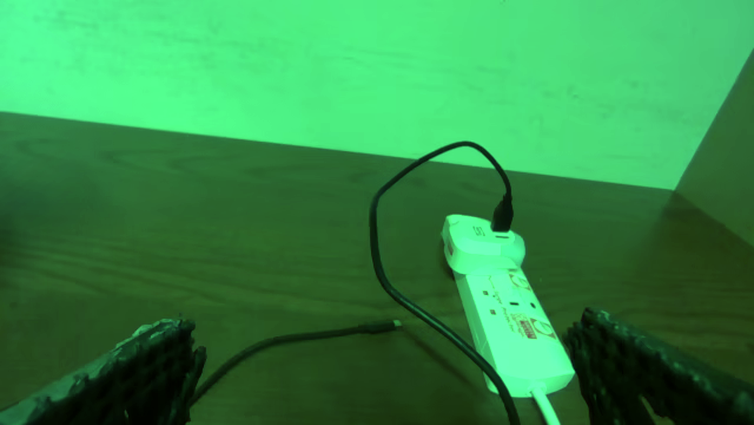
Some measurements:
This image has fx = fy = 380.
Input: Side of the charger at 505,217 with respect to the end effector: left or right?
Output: To grasp the charger at 505,217, the jaws have to slide right.
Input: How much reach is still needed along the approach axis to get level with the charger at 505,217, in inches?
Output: In the gripper's forward direction, the gap from the tips to the charger at 505,217 measures 10 inches.
